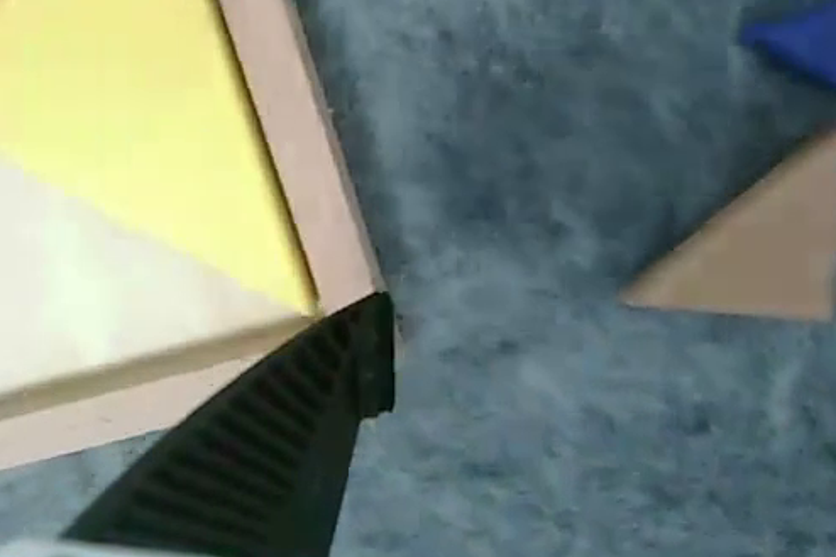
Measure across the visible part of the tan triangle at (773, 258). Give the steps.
True span ≈ 2.6 cm
Opposite edges: (731, 204), (821, 319)
Span in pixels = √((821 − 731)² + (319 − 204)²) = 146 px
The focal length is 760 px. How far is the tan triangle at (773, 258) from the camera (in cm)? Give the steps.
Distance from the camera = focal length × true span / span in pixels = 760 × 2.6 / 146 = 13.5 cm
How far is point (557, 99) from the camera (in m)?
0.136
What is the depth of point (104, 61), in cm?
12.4
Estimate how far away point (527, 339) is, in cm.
14.7
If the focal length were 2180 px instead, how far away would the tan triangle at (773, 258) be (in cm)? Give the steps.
Distance from the camera = focal length × true span / span in pixels = 2180 × 2.6 / 146 = 38.8 cm
